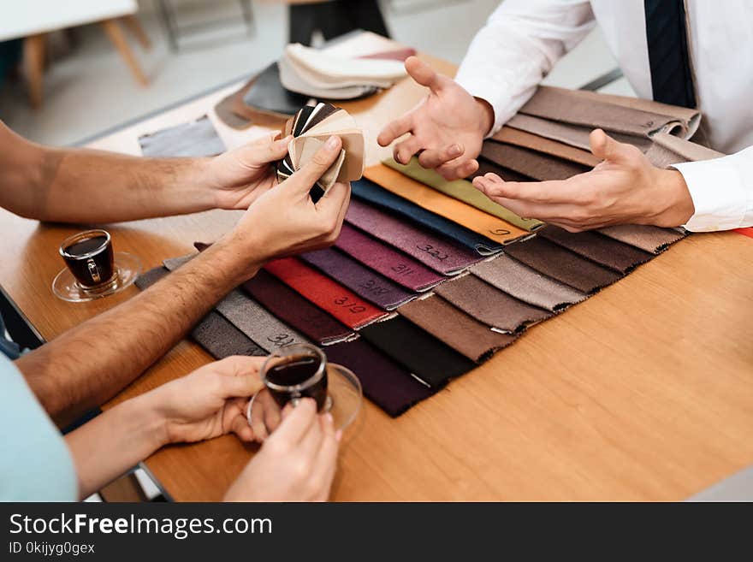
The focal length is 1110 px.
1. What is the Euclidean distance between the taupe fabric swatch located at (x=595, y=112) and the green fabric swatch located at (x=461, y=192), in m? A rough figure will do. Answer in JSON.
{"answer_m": 0.22}
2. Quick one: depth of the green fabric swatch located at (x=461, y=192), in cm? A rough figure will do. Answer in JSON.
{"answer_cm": 134}
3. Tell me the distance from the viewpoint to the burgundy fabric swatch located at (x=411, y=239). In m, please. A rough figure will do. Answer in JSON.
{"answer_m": 1.28}
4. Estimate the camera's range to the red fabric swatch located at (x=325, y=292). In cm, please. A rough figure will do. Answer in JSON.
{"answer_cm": 123}
